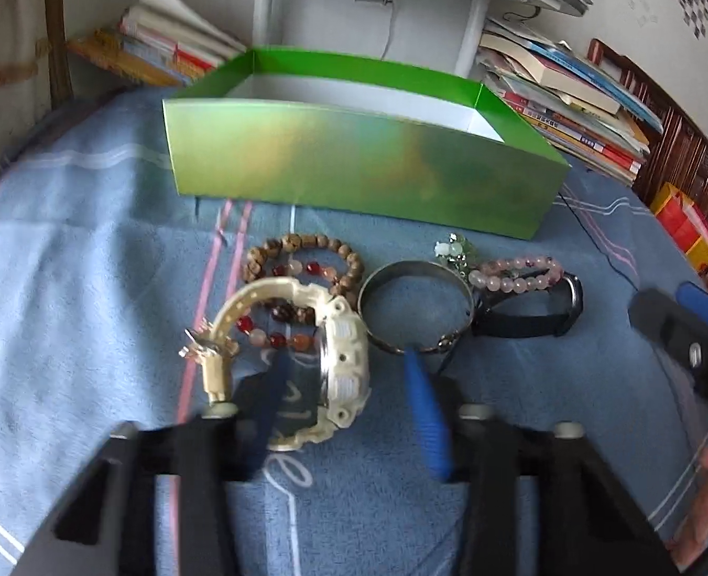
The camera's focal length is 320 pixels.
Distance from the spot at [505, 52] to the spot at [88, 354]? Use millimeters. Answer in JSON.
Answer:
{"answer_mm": 563}
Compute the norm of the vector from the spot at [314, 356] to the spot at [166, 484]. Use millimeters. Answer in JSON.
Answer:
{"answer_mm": 89}
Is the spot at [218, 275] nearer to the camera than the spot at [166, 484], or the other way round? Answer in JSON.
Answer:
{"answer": "spot at [166, 484]"}
